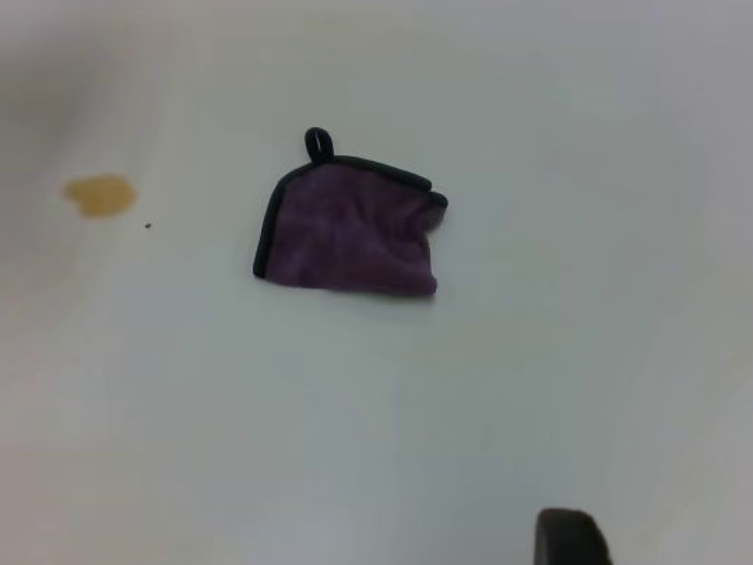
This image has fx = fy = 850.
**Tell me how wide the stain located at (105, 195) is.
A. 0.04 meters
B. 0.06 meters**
A

